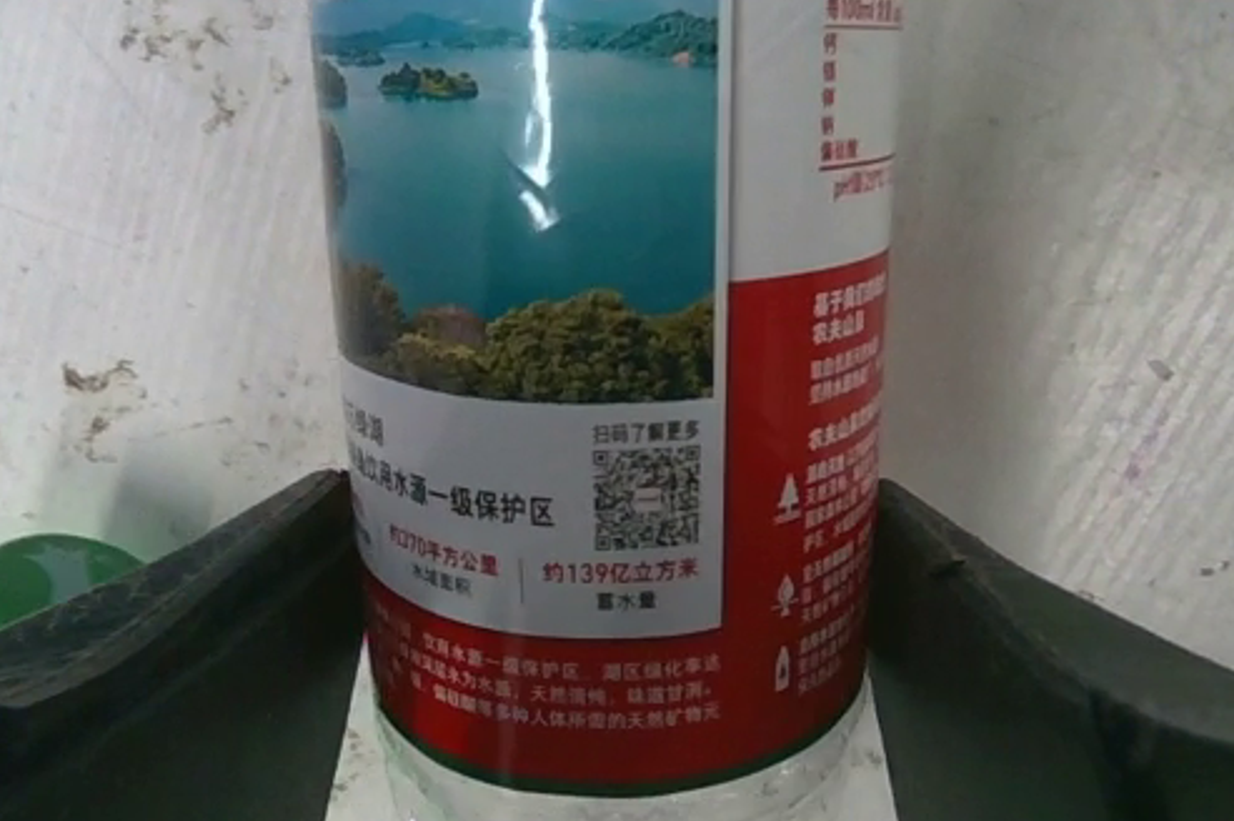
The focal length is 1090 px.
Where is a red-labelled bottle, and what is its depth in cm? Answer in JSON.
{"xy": [589, 389], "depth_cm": 9.9}
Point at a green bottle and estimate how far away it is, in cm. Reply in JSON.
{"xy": [33, 576], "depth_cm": 16.5}
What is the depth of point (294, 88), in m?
0.162
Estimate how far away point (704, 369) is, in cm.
10.0
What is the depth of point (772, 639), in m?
0.111
